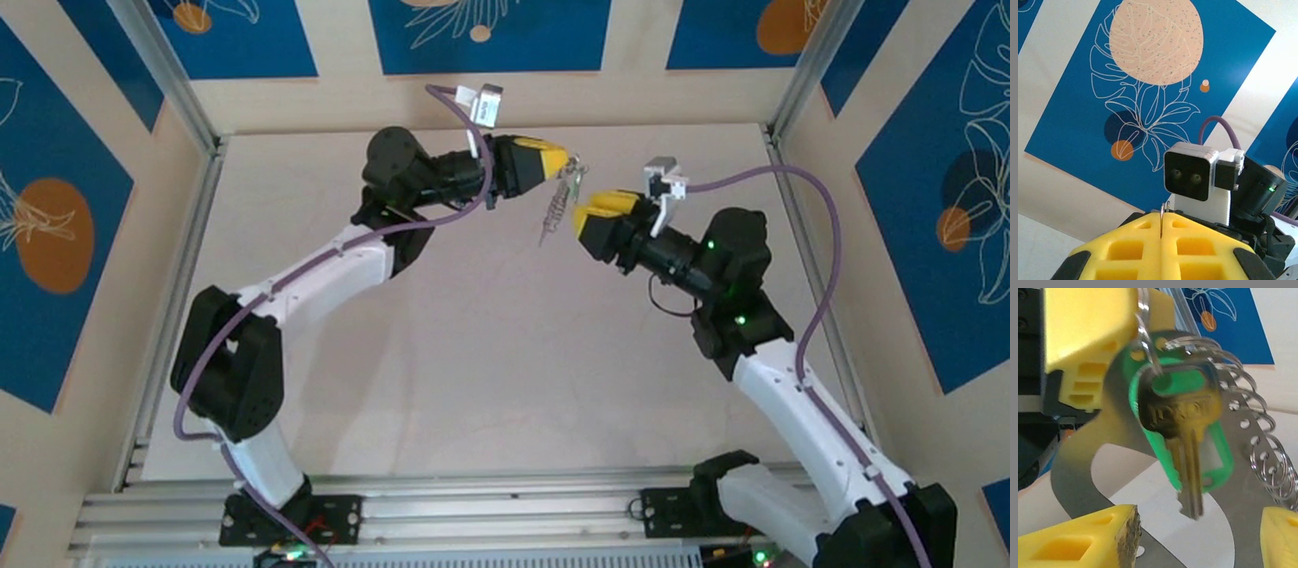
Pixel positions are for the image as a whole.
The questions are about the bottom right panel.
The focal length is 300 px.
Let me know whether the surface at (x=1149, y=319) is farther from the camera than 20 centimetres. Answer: No.
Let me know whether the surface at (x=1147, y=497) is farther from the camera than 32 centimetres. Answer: Yes.
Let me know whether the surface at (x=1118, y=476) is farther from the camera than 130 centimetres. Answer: No.
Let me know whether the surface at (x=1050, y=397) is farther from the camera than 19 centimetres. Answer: No.
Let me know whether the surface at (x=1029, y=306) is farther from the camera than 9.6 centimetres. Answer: Yes.
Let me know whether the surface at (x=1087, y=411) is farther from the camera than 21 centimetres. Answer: No.
